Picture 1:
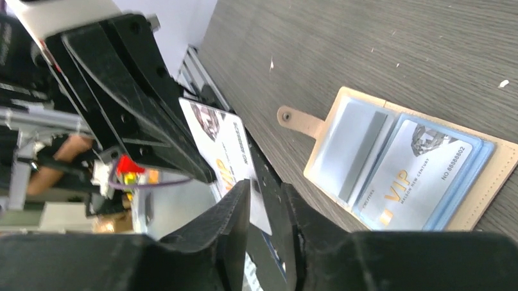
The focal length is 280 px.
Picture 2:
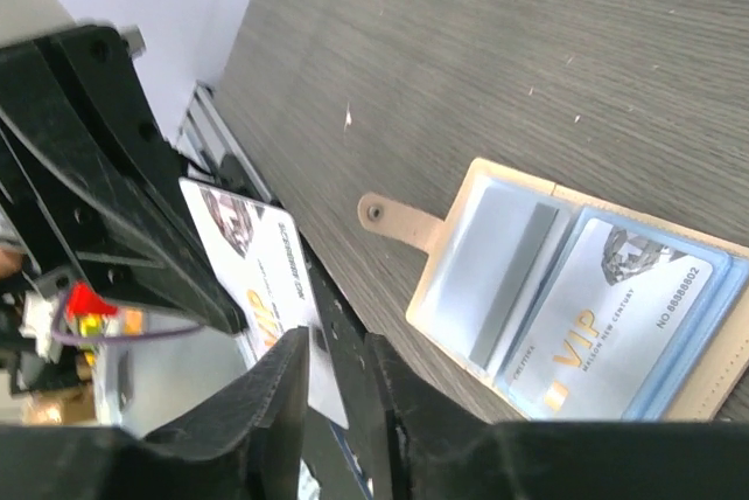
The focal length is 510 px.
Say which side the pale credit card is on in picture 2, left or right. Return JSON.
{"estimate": "right"}
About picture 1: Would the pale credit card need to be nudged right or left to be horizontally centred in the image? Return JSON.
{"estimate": "left"}
